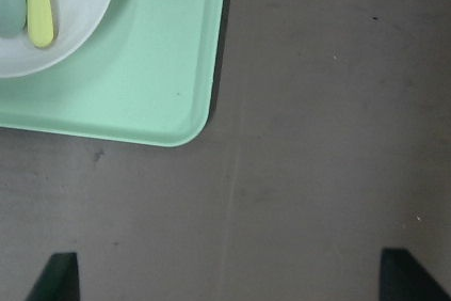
Depth aside, aligning with the spoon at pixel (3, 0) needs a move of 170 millimetres to the left and 98 millimetres up.
To point right at the tray at pixel (137, 83), I need to shift 59 millimetres to the left and 27 millimetres up.
Looking down the gripper's axis, the fingertips are behind the tray at pixel (137, 83) by 278 millimetres.
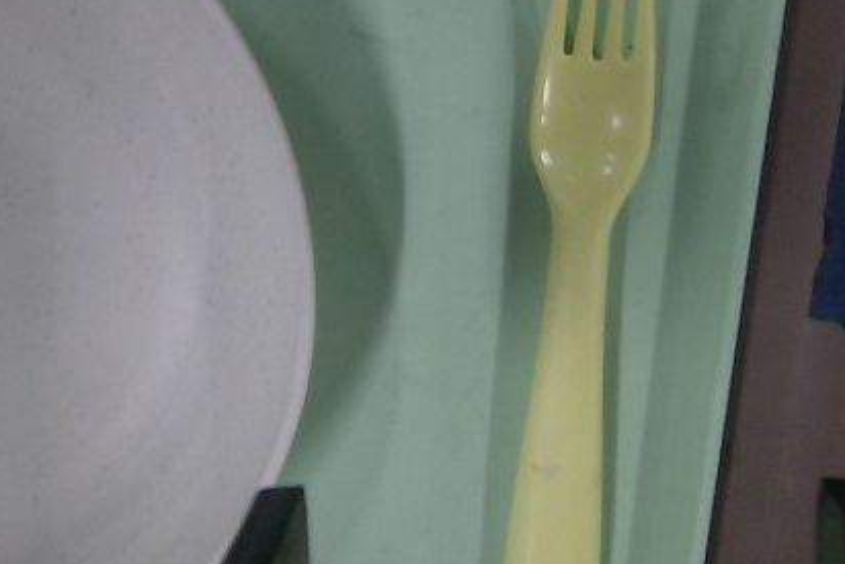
Depth aside, aligning with the plate at pixel (107, 286) needs a move of 113 millimetres to the left and 17 millimetres up.
To point right at the fork at pixel (591, 111), I need to shift 14 millimetres to the right and 64 millimetres up.
Looking down the gripper's axis, the fingertips are behind the plate at pixel (107, 286) by 96 millimetres.
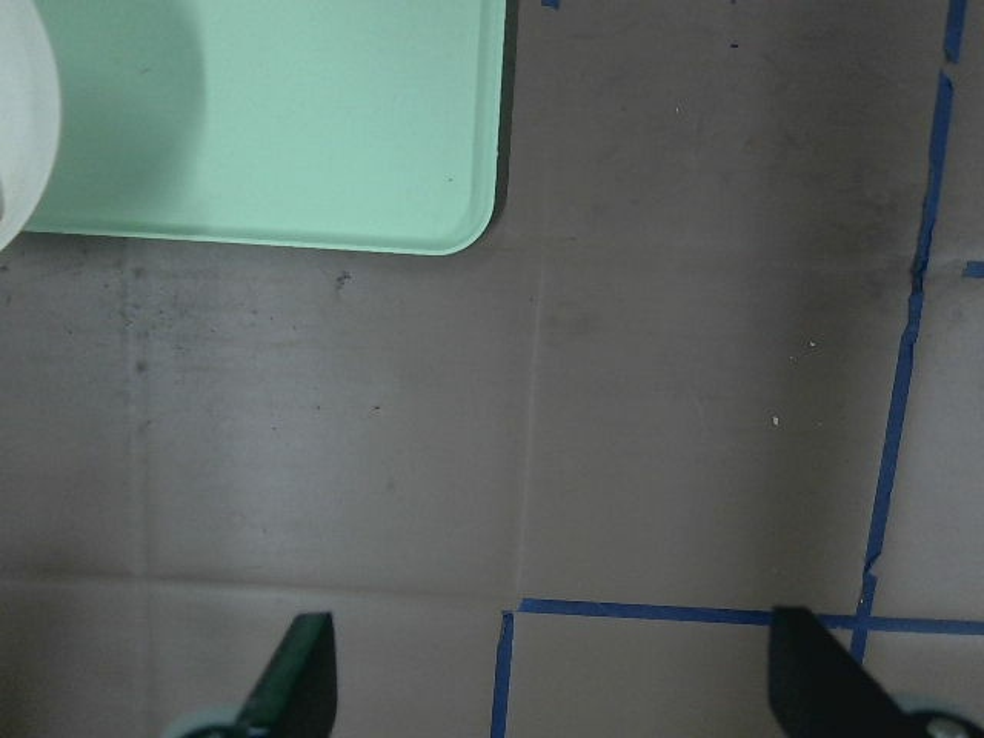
Depth aside, aligning with the tray at pixel (323, 123) needs a move of 114 millimetres to the left and 173 millimetres up.
Looking down the gripper's axis, the fingertips are behind the tray at pixel (323, 123) by 284 millimetres.
